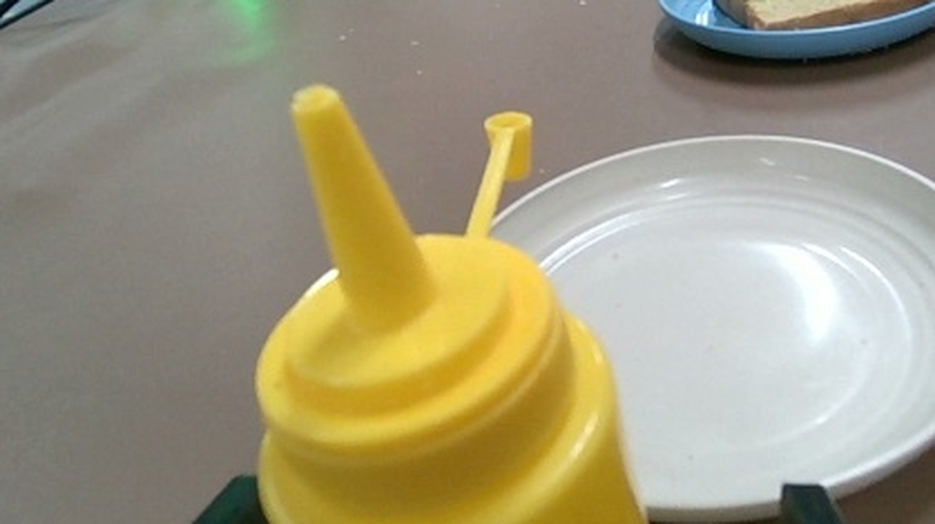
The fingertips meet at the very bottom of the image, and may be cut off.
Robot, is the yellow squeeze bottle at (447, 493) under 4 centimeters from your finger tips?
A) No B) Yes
A
